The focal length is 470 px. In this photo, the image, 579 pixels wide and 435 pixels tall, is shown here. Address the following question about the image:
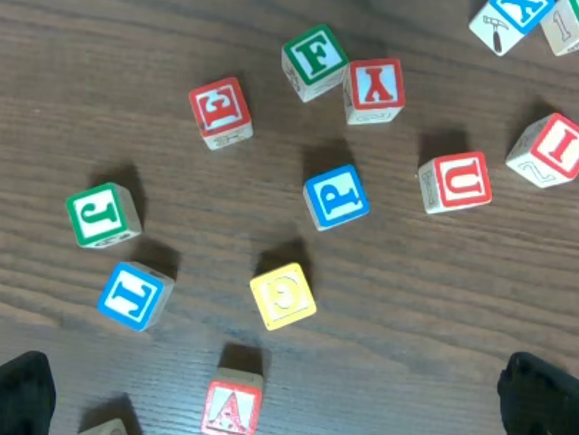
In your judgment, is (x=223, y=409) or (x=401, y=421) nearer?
(x=223, y=409)

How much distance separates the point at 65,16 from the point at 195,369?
0.247 meters

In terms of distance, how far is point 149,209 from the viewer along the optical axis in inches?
11.55

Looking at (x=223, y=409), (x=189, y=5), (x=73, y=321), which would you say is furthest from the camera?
(x=189, y=5)

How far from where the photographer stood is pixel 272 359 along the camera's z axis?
11.33 inches

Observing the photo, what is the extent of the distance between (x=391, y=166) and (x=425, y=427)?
0.534ft

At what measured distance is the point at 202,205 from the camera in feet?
0.967

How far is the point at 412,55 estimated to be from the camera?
12.12 inches

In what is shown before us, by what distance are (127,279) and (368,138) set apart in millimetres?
171

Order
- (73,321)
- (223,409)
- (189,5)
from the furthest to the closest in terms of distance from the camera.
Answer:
1. (189,5)
2. (73,321)
3. (223,409)

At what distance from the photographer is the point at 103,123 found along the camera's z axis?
29.7 centimetres

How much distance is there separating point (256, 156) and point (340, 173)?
0.199 feet

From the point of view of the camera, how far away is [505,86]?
0.308 meters

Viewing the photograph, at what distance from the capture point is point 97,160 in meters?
0.295

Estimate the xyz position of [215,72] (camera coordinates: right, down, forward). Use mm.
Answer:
(-49, -95, 303)

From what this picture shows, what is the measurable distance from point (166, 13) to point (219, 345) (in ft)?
0.720

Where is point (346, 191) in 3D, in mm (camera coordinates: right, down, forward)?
(33, -15, 268)

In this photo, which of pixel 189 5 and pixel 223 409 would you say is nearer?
pixel 223 409

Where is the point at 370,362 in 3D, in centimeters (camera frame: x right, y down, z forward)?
(5.0, 9.0, 29.0)

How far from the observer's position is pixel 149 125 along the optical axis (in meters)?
0.298

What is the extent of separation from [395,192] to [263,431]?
0.170m

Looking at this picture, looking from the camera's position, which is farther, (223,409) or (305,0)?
(305,0)

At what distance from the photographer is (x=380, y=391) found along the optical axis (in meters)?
0.288
